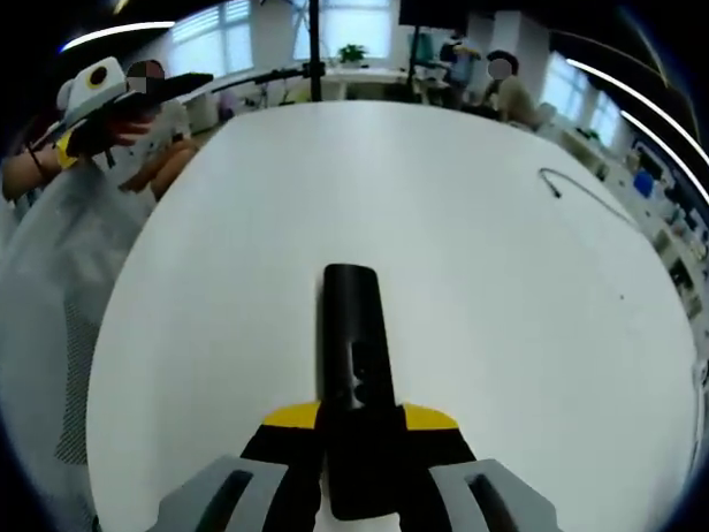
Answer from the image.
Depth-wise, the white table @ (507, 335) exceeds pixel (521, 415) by 4.0 cm.
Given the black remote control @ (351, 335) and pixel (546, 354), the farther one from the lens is pixel (546, 354).
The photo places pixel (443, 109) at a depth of 62.3 cm.
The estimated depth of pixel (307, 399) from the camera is 12.6 cm.
